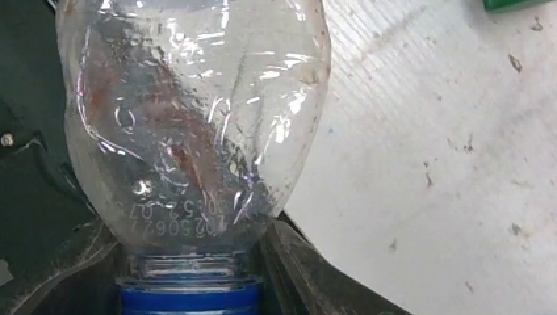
Length of the straight line joining the point at (503, 122) and the point at (271, 167)? (in cm)
Answer:
Best guess: 26.0 centimeters.
Length of the straight line joining the point at (171, 33) and the point at (126, 61)? (in cm)
Answer:
Best guess: 1.0 centimeters.
Length of the straight line joining the point at (476, 116) and the point at (490, 210)? (in cm)
Answer:
Best guess: 5.5 centimeters.
depth of the point at (531, 246)
(in cm)
Answer:
Roughly 35.0 centimeters from the viewpoint.
How much distance separates the camera from the point at (171, 33)? (in cm)
Answer:
Approximately 11.1 centimeters.
Could you check if the point at (503, 122) is closer to the camera than 80 centimeters?
Answer:
yes
Looking at this photo, what's the depth of the point at (126, 61)? (in cm)
Answer:
The camera is 11.0 centimeters from the point at (126, 61).
